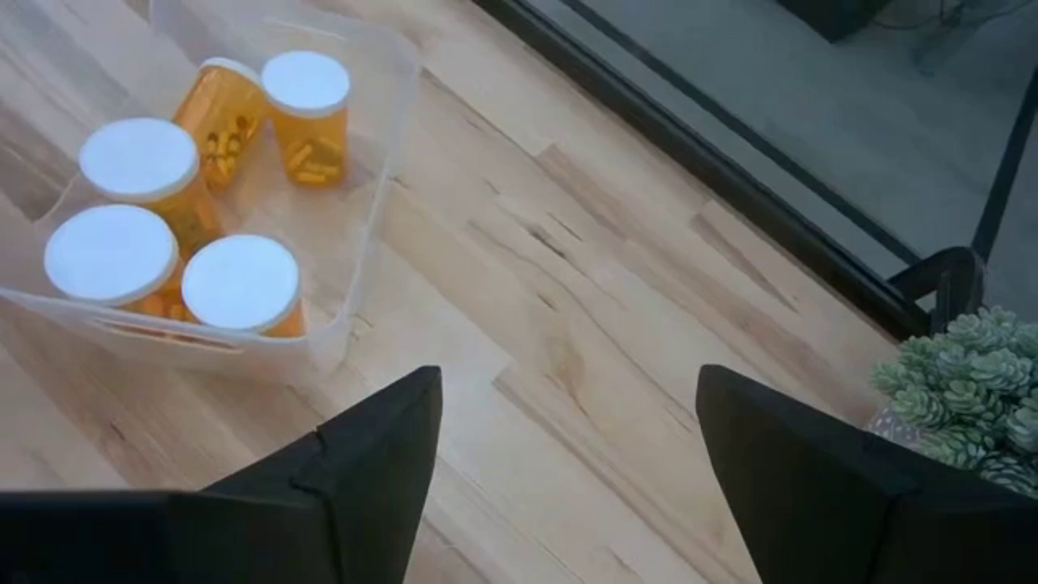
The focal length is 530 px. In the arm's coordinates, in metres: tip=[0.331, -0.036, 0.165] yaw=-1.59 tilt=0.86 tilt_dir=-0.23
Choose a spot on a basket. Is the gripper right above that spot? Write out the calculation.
Basket: at (367, 193)
Going straight down, the gripper lands at: (453, 490)
Offset right in the picture ~ -0.066 m
Offset up in the picture ~ 0.179 m
Picture right, in the arm's axes = (cos(yaw), sin(yaw)) = (cos(-1.59), sin(-1.59)) = (-0.019, -1.000)
Picture up, in the arm's axes = (-sin(yaw), cos(yaw)) = (1.000, -0.019)
Move = offset right * picture right + offset up * picture up = -0.066 * (-0.019, -1.000) + 0.179 * (1.000, -0.019) = (0.180, 0.063) m
Goal = tip + move = (0.331, -0.036) + (0.180, 0.063) = (0.511, 0.027) m
Distance to move = sqrt(0.180**2 + 0.063**2) = 0.191 m
Lined up (within 0.02 m)? 0.191 >= 0.02, so no
